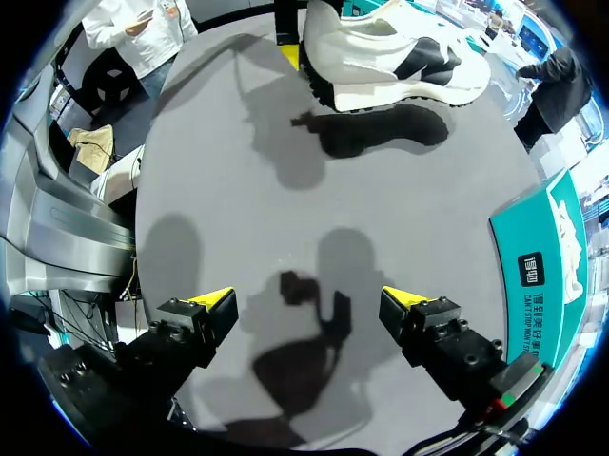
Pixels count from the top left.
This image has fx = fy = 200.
Q1. Is pixel (354,142) more in the foreground than pixel (315,360)?
A1. no

Q2. Guess how far pixel (292,106) is from the lens. In millimeters, please. A rough figure will do.
A2. Around 317 millimeters.

Q3. depth check: pixel (196,102) beyond pixel (289,199)?
A3. yes

Q4. If you stretched a string from pixel (315,360) straight to pixel (292,106), how long would it be? In millimeters, please. A rough figure will do.
A4. ~395 millimeters

Q5. i need the depth for pixel (254,224)
In millimeters, please. A rough figure will do.
A5. Somewhere near 261 millimeters.

Q6. Quick one: depth of pixel (232,229)? In millimeters, please. A rough figure will do.
A6. About 260 millimeters.

Q7. Tell me the distance between pixel (254,224) and pixel (354,142). In millimeters, please. A rough figure will do.
A7. About 193 millimeters apart.

Q8. How far is pixel (232,229) to pixel (196,102)? In millimeters, please. A rough figure will do.
A8. 317 millimeters or so.

